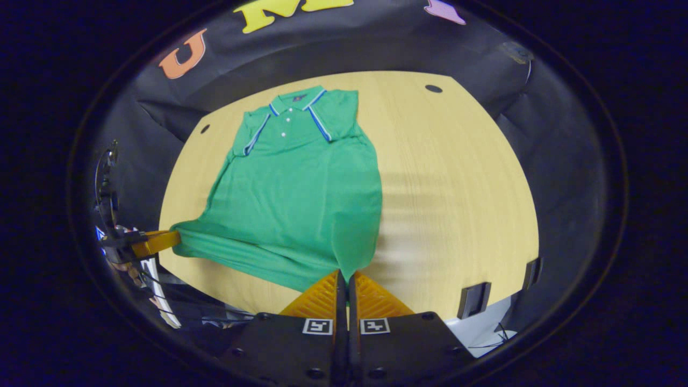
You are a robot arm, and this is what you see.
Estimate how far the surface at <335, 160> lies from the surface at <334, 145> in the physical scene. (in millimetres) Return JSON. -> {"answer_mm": 40}
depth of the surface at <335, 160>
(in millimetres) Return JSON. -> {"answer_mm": 306}
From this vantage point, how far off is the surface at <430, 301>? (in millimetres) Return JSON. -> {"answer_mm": 198}
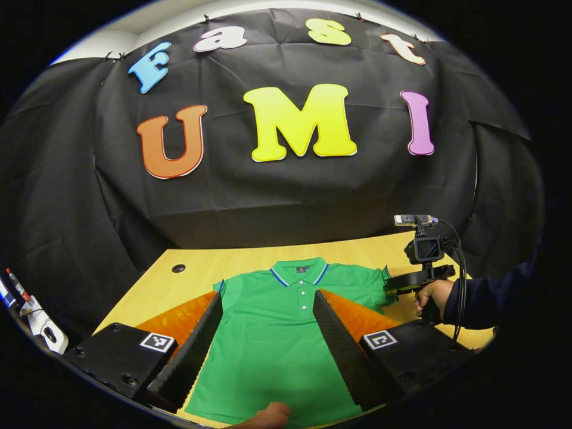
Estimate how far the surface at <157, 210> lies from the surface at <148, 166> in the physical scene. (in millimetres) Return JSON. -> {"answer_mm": 202}
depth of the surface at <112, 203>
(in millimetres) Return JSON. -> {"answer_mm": 559}
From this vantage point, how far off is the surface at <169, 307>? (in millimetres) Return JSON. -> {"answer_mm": 382}
